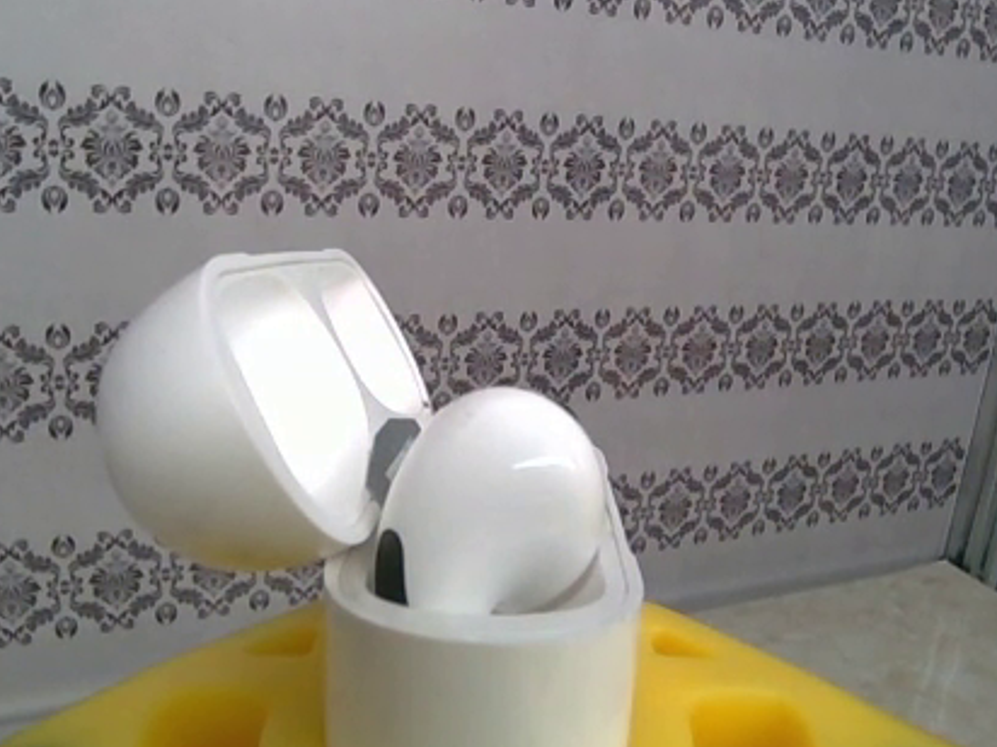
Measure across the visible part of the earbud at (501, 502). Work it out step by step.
Real size ≈ 1.5 cm
Opposite edges: (389, 491), (606, 513)
Apparent size = √((606 - 389)² + (513 - 491)²) = 218 px
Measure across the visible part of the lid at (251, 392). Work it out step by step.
Real size ≈ 2.0 cm
Opposite edges: (200, 270), (320, 558)
Apparent size = √((320 - 200)² + (558 - 270)²) = 312 px
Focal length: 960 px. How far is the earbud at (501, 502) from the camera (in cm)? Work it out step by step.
Depth = focal length × real size / apparent size = 960 × 1.5 / 218 = 6.6 cm
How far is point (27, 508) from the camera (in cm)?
55.8
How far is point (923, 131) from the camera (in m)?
0.752
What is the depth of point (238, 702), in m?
0.069
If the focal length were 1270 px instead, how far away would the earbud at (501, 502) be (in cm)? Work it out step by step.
Depth = focal length × real size / apparent size = 1270 × 1.5 / 218 = 8.7 cm
